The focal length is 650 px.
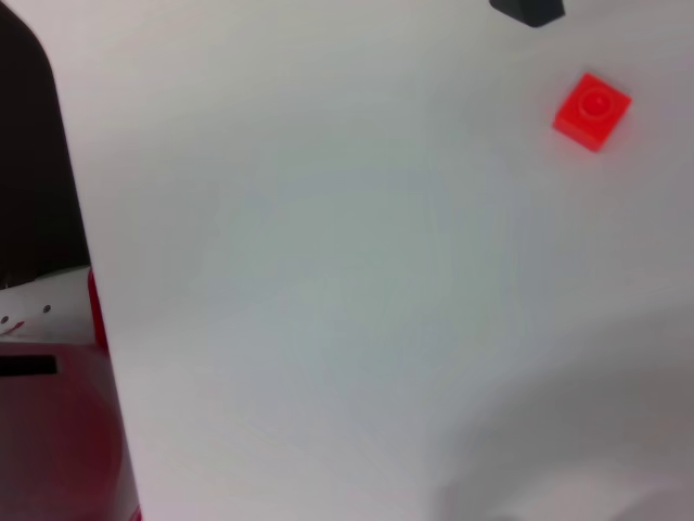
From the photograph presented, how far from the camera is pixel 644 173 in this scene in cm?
19.5

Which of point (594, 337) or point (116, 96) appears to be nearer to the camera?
point (594, 337)

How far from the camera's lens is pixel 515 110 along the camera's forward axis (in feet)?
0.67

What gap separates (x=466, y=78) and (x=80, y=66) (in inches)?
5.42

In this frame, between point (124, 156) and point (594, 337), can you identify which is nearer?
point (594, 337)

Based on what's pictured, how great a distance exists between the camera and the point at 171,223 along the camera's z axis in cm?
22.6

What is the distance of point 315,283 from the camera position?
0.699ft

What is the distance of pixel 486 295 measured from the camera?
20.1cm

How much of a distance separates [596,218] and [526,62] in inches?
2.10

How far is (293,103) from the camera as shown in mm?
221

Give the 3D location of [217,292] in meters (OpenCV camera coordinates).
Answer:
(-0.046, 0.010, 0.220)

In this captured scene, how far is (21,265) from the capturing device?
2.981ft

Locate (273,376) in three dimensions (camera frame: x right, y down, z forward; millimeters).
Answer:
(-26, 36, 212)

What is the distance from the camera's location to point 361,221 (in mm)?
212

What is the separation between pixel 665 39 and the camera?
198 millimetres

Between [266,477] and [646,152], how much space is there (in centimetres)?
15.3

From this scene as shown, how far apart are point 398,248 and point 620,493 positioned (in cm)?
9.5

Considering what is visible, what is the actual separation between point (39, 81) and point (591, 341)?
21.8 cm

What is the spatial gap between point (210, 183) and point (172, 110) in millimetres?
30

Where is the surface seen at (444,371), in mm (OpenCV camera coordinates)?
(28, 33, 201)
